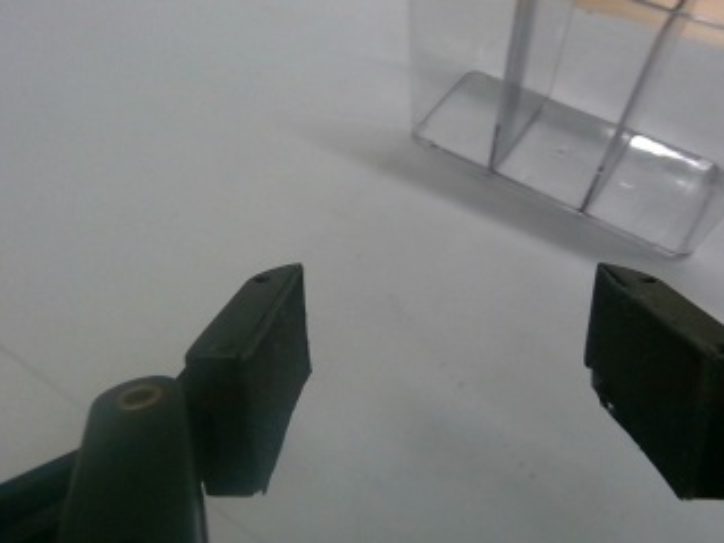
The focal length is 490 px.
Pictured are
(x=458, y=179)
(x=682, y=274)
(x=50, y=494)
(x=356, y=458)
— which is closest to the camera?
(x=50, y=494)

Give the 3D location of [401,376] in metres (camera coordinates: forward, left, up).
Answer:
(0.168, -0.014, -0.036)

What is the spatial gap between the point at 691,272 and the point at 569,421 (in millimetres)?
79

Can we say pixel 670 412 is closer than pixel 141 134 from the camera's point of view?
Yes

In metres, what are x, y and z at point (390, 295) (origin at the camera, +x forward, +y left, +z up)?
(0.184, -0.011, -0.009)

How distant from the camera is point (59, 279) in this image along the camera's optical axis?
0.666 ft

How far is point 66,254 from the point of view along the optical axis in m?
0.21

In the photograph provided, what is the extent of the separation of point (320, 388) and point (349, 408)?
0.01 m

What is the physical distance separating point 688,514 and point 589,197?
0.380 ft

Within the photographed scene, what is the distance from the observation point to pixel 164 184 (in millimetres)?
225

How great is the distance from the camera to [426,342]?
0.17 meters

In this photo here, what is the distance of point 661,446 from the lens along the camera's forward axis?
75 millimetres

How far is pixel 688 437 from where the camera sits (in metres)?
0.07

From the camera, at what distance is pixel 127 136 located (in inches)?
9.60

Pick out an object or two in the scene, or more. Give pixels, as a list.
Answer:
- clear plastic divided box (625, 107)

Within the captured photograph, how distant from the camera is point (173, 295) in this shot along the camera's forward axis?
0.636ft

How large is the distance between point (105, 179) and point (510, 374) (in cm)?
19.3

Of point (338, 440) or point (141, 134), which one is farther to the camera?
point (141, 134)
